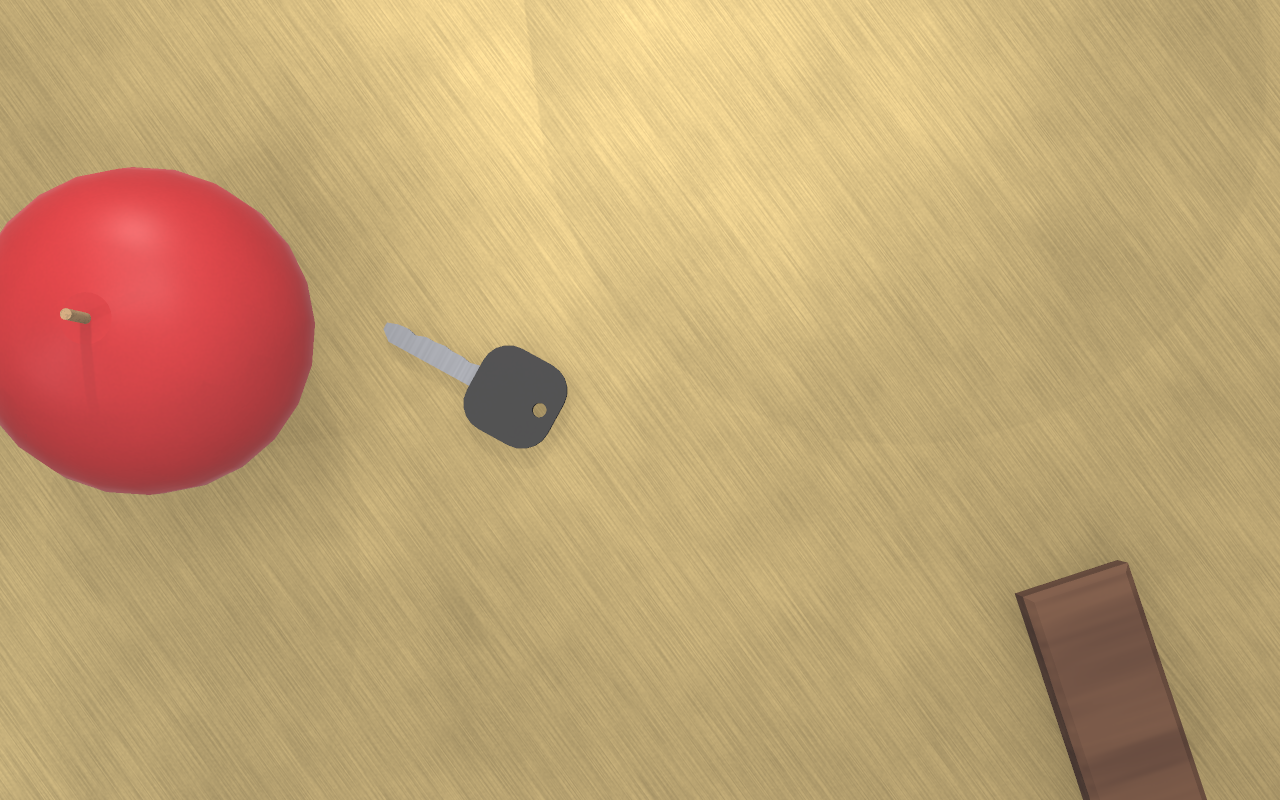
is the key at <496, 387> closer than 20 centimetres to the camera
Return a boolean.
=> false
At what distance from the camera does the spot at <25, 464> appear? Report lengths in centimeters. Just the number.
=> 37
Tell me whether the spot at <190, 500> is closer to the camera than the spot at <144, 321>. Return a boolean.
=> false
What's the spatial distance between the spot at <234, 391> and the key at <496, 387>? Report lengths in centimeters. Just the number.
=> 8
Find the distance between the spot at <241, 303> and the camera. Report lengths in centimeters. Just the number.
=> 31
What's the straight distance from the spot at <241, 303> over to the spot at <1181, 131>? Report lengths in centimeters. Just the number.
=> 26
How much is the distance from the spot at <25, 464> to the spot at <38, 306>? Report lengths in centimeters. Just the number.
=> 9
